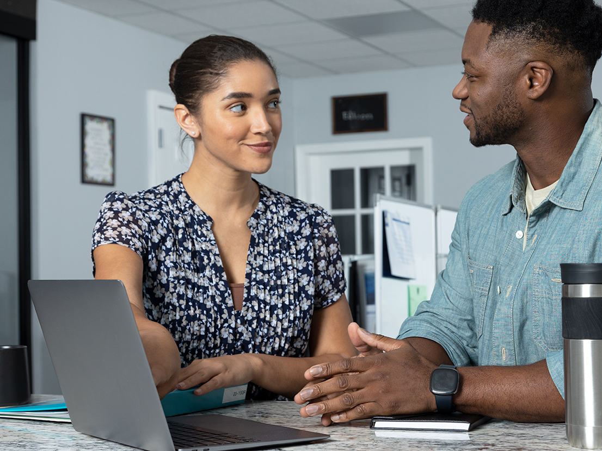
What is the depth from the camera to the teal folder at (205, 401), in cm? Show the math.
Edge pixels: (162, 405), (247, 389)
Real span across the view ~ 14.8 cm
Span in the image = sqrt((247 - 162)**2 + (405 - 389)**2) = 86 px
Focal length ~ 730 px
Depth = focal length * real span / span in the image = 730 * 14.8 / 86 = 125.6 cm
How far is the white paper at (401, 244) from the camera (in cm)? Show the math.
Edge pixels: (394, 214), (402, 277)
Real span across the view ~ 31.7 cm
Span in the image = sqrt((402 - 394)**2 + (277 - 214)**2) = 64 px
Depth = focal length * real span / span in the image = 730 * 31.7 / 64 = 361.6 cm
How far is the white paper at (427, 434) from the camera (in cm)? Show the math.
Edge pixels: (374, 434), (469, 436)
Real span across the view ~ 12.9 cm
Span in the image = sqrt((469 - 374)**2 + (436 - 434)**2) = 95 px
Depth = focal length * real span / span in the image = 730 * 12.9 / 95 = 99.1 cm
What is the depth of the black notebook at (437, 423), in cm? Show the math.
Edge pixels: (371, 419), (485, 422)
Real span across the view ~ 16.2 cm
Span in the image = sqrt((485 - 371)**2 + (422 - 419)**2) = 114 px
Depth = focal length * real span / span in the image = 730 * 16.2 / 114 = 103.7 cm
